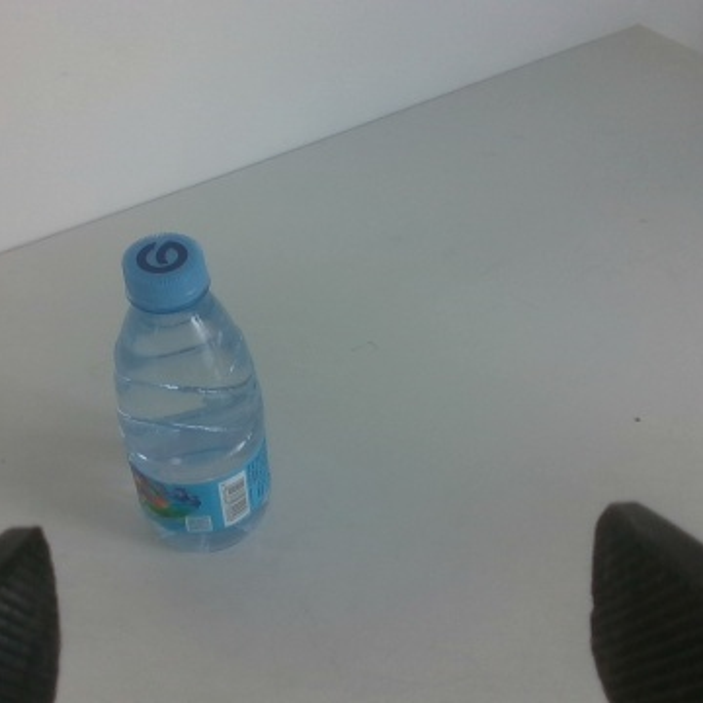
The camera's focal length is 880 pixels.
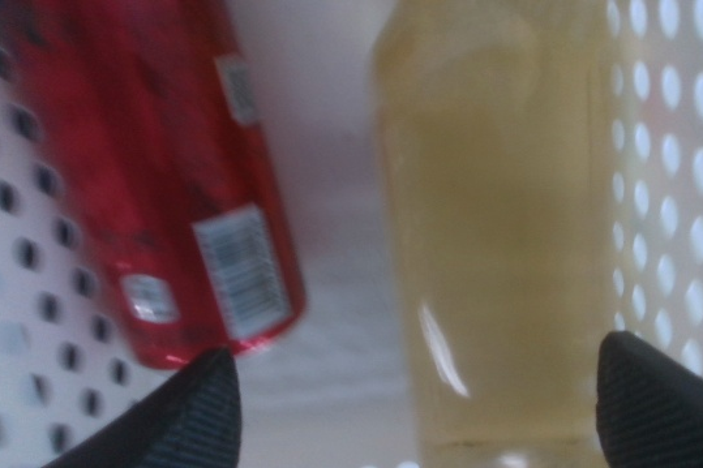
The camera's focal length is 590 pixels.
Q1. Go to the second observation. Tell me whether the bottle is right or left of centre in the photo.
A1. right

